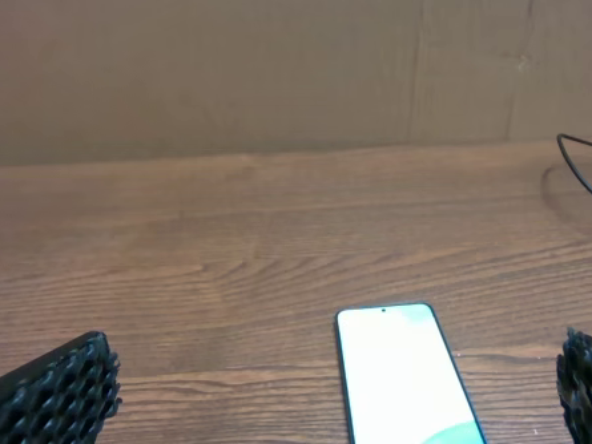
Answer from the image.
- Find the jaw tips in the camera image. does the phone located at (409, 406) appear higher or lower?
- Lower
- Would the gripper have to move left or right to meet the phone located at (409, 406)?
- Right
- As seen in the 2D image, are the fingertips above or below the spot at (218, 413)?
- Above
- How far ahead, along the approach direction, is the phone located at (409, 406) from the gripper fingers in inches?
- 4.4 inches
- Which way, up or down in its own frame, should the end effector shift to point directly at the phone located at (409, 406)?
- Down
